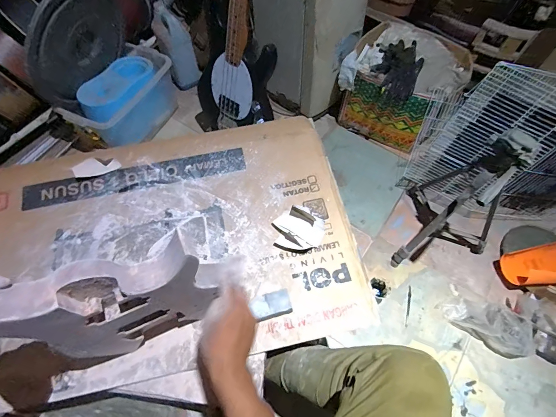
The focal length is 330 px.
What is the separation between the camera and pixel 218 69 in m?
1.08

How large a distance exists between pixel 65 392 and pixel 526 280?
1.24 meters

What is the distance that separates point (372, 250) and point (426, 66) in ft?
2.20

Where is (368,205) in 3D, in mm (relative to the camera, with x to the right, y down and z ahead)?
(348, -11, 1251)

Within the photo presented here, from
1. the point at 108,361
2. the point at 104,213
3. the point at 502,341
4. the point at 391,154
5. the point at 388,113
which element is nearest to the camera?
the point at 108,361

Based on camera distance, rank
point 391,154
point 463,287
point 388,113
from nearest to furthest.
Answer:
point 463,287, point 388,113, point 391,154

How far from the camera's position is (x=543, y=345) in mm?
970

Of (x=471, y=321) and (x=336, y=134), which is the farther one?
(x=336, y=134)

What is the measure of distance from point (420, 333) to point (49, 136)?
1.59m

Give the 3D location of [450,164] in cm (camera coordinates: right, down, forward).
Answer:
(58.2, -14.8, 110.1)

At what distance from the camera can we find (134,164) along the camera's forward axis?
77.5 cm

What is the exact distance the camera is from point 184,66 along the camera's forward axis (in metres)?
1.36

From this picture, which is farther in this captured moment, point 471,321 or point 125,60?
point 125,60

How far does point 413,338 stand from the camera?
101.9cm

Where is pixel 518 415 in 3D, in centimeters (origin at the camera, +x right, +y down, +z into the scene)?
(67.2, 57.9, 91.1)

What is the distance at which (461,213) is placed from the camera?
1.21 metres

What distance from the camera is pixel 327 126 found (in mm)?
1406

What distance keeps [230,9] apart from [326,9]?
329 mm

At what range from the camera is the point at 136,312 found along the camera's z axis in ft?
1.51

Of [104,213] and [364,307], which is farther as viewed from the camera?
[104,213]

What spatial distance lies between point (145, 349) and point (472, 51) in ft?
4.56

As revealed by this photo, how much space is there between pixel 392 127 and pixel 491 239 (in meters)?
0.53

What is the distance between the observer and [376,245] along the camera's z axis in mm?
1164
